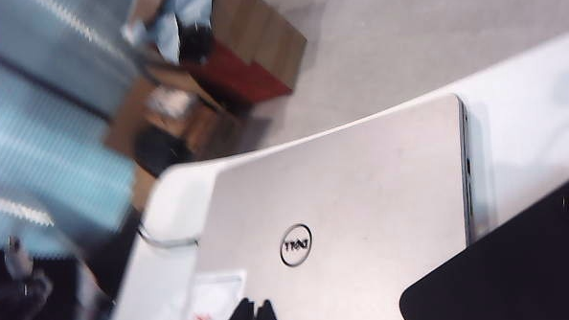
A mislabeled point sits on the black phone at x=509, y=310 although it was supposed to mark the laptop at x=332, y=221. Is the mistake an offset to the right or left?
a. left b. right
b. right
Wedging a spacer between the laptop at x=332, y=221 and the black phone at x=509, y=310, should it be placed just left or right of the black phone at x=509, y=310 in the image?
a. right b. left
b. left
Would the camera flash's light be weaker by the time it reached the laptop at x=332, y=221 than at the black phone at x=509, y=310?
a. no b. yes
b. yes
